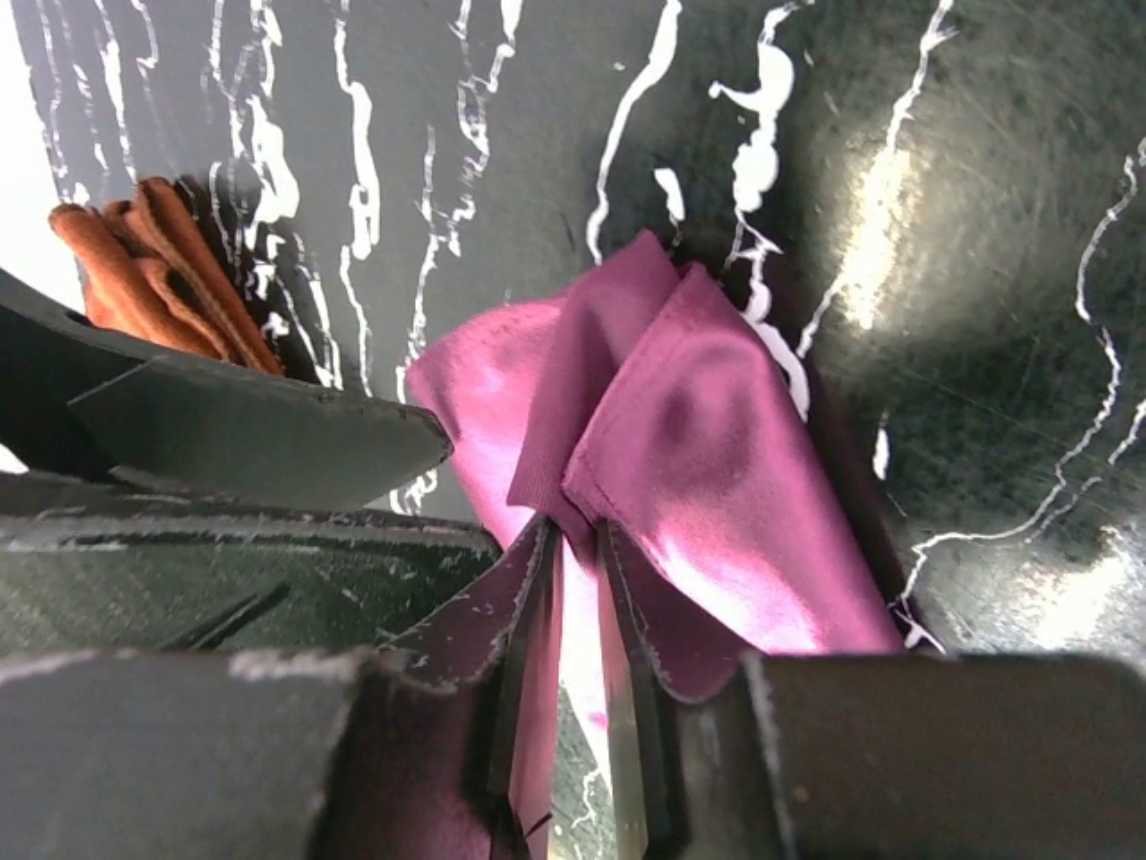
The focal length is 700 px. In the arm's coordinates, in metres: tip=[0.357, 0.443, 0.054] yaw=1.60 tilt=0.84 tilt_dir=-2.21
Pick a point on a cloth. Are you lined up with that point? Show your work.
Cloth: at (622, 398)
Going straight down, the gripper lands at: (672, 471)
Gap right in the picture ≈ 0.006 m (measured in the arm's xy plane; from this camera angle, the point appears left of the landing spot)
Gap up in the picture ≈ 0.029 m
Picture right, in the arm's axes = (cos(yaw), sin(yaw)) = (cos(1.60), sin(1.60)) = (-0.029, 1.000)
Picture up, in the arm's axes = (-sin(yaw), cos(yaw)) = (-1.000, -0.029)
Move = gap right × picture right + gap up × picture up = 0.006 × (-0.029, 1.000) + 0.029 × (-1.000, -0.029) = (-0.029, 0.005) m
Target = tip + move = (0.357, 0.443) + (-0.029, 0.005) = (0.328, 0.448) m
Distance to move = √((-0.029)² + 0.005²) = 0.029 m
Lined up (within 0.02 m)? 0.029 ≥ 0.02, so no
